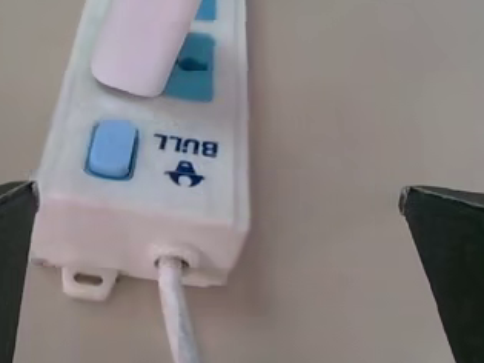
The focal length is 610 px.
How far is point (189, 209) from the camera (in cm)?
16.2
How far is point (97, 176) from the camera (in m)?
0.163
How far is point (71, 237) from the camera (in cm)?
16.7
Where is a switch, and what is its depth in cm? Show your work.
Pixel: (112, 149)
Endpoints: (90, 145), (135, 153)
Span in the image = √((135 − 90)² + (153 − 145)²) = 46 px
Physical span ≈ 1.3 cm
Distance = focal length × physical span / span in the image = 610 × 1.3 / 46 = 17.2 cm
